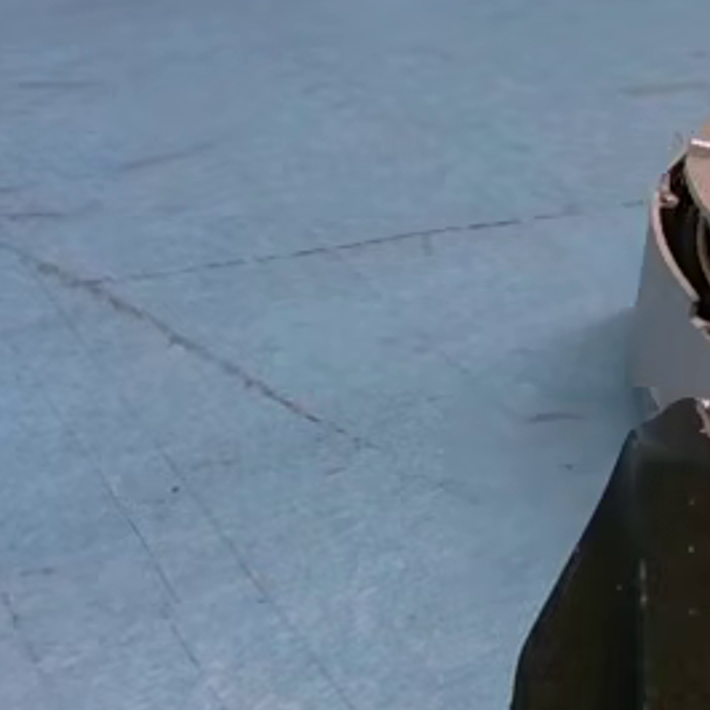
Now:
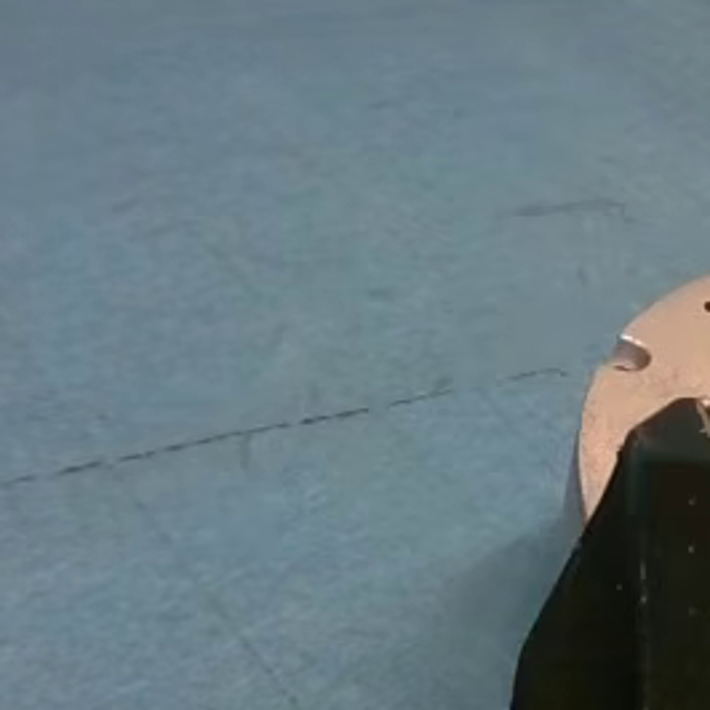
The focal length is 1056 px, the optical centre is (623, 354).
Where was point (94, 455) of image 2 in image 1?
[320, 244]
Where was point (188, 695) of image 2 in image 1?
[409, 382]
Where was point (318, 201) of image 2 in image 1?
[463, 84]
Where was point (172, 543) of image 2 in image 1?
[384, 297]
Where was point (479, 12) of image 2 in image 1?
out of view
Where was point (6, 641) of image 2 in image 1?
[280, 348]
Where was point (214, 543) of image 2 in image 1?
[415, 298]
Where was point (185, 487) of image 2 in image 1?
[389, 264]
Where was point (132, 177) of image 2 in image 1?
[315, 67]
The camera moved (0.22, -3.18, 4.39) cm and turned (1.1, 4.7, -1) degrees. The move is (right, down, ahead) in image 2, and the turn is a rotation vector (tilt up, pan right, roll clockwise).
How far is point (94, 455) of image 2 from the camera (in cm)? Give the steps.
Same point in image 1: (320, 244)
Lens distortion: small
Corrected for the turn = (320, 244) rotated by (-1.1, -4.7, 1) degrees = (226, 256)
Shift in y = 256 − 455 = -199 px
Pixels from centre = 256 − 354 = -98 px
Depth = (focal length × move down − pixels from centre × move ahead) ÷ shift = (1056 × (-3.18) − (-98) × 4.39) ÷ (-199) = (-3358.08 − (-430.22)) ÷ (-199) = -2927.86 ÷ (-199) = 14.7 cm
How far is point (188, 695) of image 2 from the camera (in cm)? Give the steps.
Same point in image 1: (409, 382)
Lens distortion: small
Corrected for the turn = (409, 382) rotated by (-1.1, -4.7, 1) degrees = (316, 399)
Shift in y = 399 − 695 = -296 px
Pixels from centre = 399 − 354 = 45 px
Depth = (focal length × move down − pixels from centre × move ahead) ÷ shift = (1056 × (-3.18) − 45 × 4.39) ÷ (-296) = (-3358.08 − 197.55) ÷ (-296) = -3555.63 ÷ (-296) = 12.0 cm
